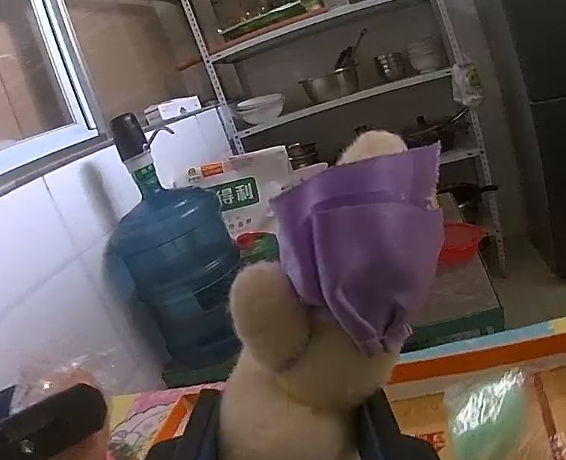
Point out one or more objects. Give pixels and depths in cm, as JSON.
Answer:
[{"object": "purple cloth", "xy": [358, 238], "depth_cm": 9.2}]

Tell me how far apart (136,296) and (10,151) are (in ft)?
1.528

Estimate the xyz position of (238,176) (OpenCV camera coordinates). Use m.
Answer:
(-0.129, -0.156, 1.330)

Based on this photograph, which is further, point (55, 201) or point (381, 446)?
point (55, 201)

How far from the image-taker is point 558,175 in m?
1.522

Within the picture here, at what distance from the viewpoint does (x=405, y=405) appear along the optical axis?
0.281 metres

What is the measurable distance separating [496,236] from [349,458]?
6.547 feet

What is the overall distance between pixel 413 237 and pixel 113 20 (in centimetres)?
192.4

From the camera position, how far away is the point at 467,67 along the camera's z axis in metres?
1.590

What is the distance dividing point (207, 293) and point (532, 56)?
4.522 ft

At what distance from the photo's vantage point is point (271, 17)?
68.97 inches

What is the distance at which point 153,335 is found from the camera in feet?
3.573

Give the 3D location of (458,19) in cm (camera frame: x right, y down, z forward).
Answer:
(79.1, -99.1, 184.3)

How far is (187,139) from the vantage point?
1.582 m

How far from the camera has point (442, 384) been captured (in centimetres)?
27.6

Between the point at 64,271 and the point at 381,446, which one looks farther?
the point at 64,271

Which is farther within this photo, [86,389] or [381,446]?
[86,389]

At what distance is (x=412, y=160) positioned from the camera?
9.9 cm
